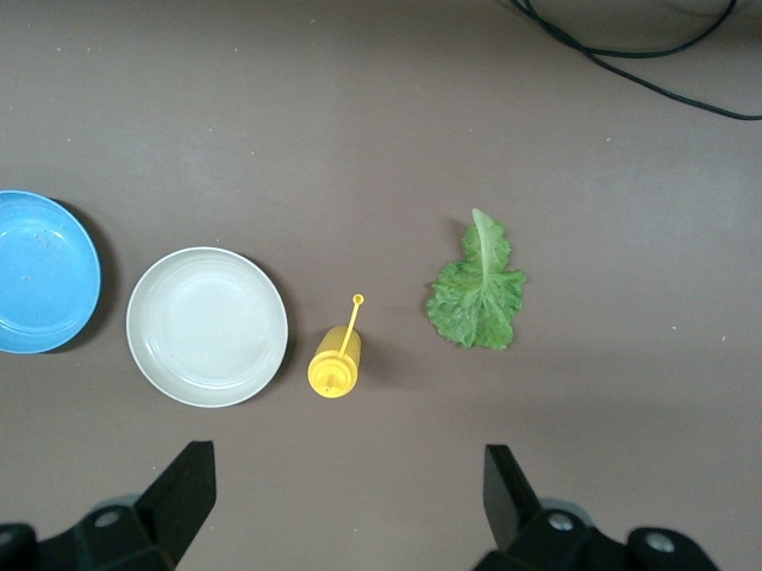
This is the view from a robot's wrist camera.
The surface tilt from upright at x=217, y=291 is 88°.
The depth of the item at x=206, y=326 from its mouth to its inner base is 0.021 meters.
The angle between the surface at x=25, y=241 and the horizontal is 1°.
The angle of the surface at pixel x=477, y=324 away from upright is 83°.
